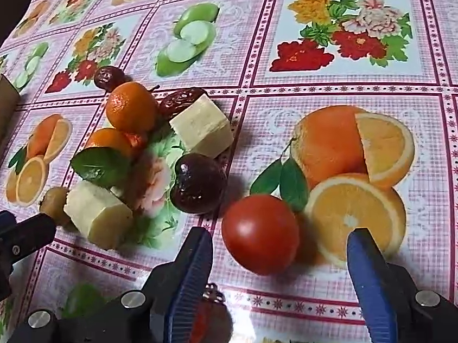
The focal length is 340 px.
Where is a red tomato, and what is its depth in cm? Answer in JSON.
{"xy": [260, 234], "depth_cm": 13.1}
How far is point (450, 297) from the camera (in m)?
0.12
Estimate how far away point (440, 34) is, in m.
0.20
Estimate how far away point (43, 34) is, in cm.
36.2
